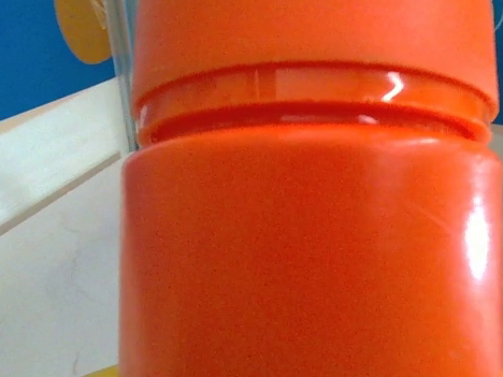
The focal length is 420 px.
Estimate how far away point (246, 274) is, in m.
0.049
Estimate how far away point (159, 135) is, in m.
0.060
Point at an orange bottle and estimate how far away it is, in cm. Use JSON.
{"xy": [312, 298], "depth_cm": 4.8}
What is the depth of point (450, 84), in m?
0.056
